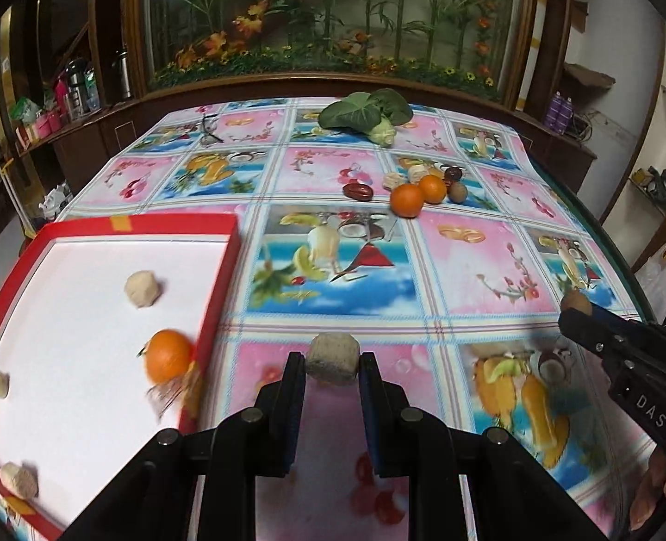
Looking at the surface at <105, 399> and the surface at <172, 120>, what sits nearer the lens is the surface at <105, 399>.
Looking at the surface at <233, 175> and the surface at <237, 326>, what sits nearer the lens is the surface at <237, 326>.
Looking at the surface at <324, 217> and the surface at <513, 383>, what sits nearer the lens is the surface at <513, 383>.
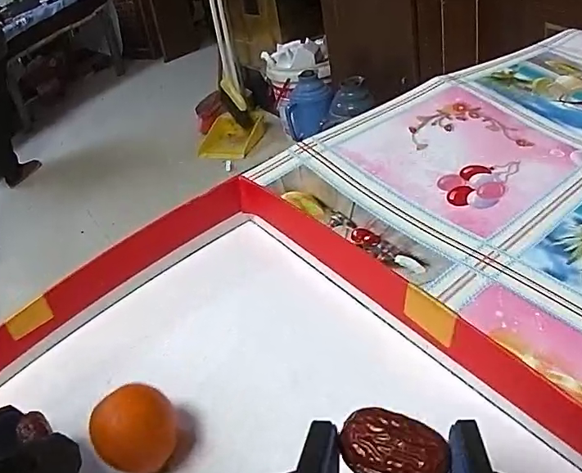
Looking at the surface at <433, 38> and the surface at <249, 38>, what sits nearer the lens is the surface at <433, 38>.
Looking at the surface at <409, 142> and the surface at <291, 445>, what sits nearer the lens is the surface at <291, 445>.
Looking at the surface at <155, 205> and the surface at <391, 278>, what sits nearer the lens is the surface at <391, 278>.
